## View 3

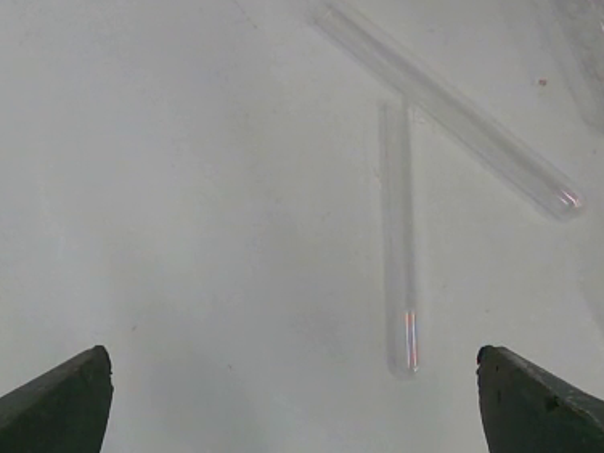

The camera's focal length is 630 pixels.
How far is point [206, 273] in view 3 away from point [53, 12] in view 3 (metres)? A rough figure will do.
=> 0.19
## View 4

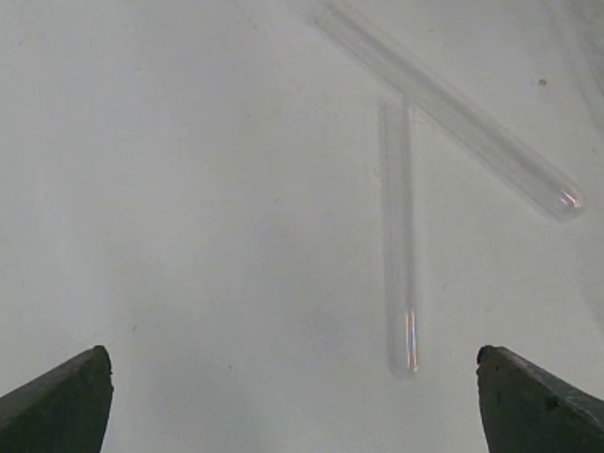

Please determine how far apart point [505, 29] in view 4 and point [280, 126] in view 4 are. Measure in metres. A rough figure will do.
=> 0.14
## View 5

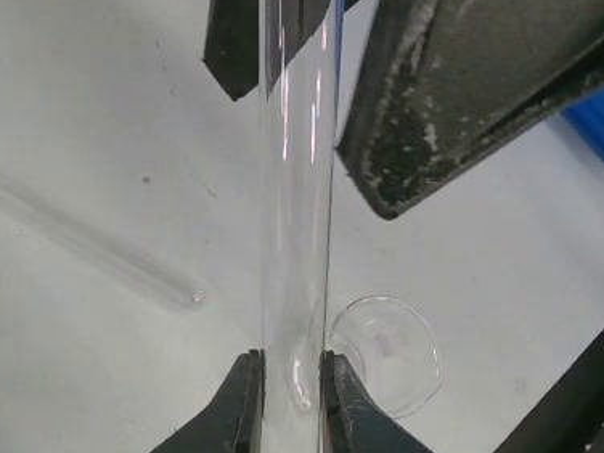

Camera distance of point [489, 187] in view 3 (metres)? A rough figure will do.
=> 0.34
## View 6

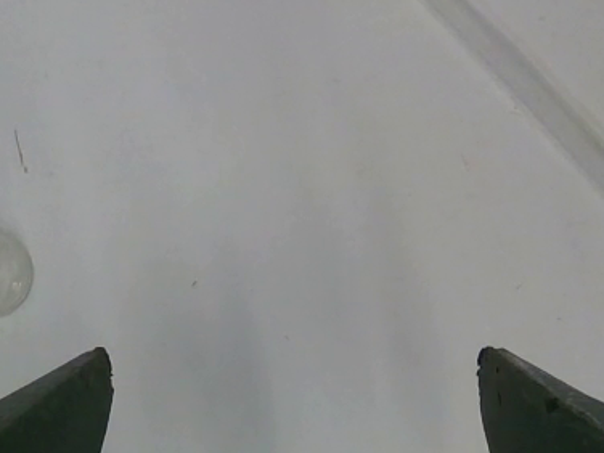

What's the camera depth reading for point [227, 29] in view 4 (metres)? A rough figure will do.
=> 0.37
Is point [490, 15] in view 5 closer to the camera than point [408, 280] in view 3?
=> yes
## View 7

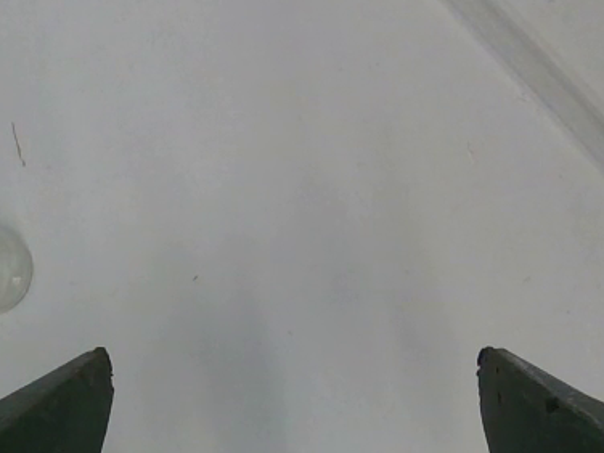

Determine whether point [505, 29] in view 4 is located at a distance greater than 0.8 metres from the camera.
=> no
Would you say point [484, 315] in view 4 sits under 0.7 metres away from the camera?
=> yes
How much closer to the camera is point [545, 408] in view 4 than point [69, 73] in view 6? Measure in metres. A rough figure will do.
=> 0.25
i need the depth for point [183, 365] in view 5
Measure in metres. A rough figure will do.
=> 0.32
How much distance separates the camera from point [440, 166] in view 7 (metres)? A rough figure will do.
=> 0.32
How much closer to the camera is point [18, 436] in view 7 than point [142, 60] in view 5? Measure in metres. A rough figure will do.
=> 0.27
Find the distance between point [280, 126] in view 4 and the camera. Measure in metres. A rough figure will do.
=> 0.35
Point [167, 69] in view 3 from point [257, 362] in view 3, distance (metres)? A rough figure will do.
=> 0.17
